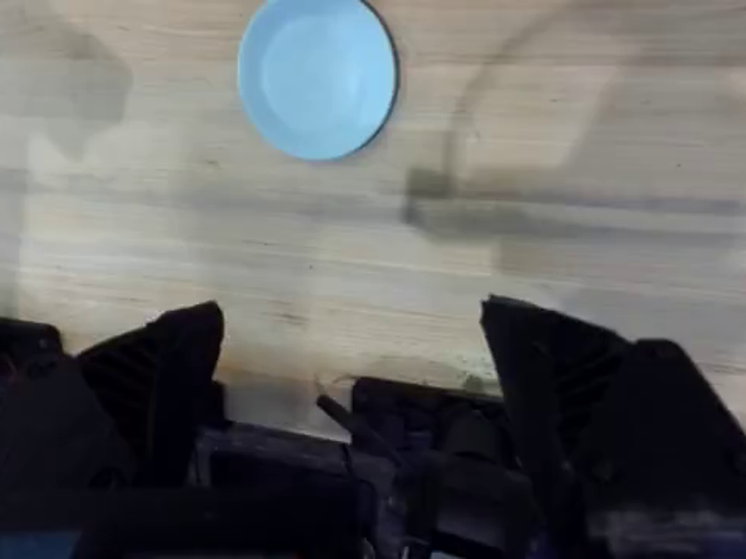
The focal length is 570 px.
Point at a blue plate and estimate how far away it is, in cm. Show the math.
Position in the image: (316, 76)
Edge pixels: (237, 80), (398, 80)
Apparent size = 398 - 237 = 161 px
Actual size ~ 11.7 cm
Depth = focal length * actual size / apparent size = 570 * 11.7 / 161 = 41.4 cm
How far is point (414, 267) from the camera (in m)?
0.425
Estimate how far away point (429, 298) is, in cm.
43.0
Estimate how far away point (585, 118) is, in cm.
36.0
